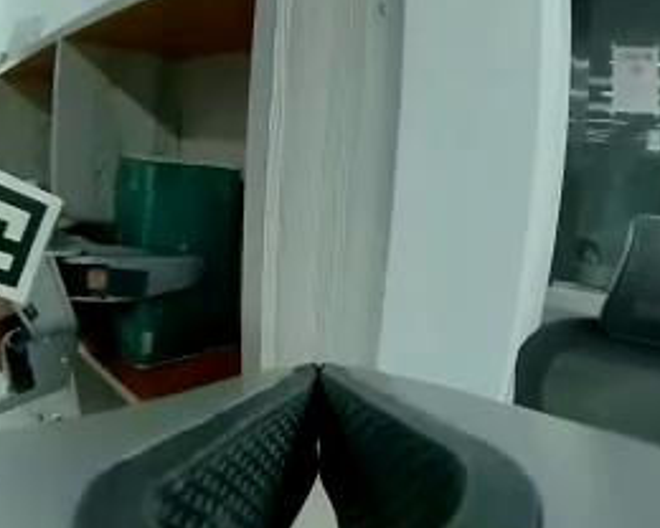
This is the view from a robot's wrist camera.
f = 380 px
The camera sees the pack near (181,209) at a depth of 27.7 centimetres.
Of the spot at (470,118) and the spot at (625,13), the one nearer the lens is the spot at (470,118).
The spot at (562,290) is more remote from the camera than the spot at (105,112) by 226.5 centimetres.
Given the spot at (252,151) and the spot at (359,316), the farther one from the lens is the spot at (359,316).
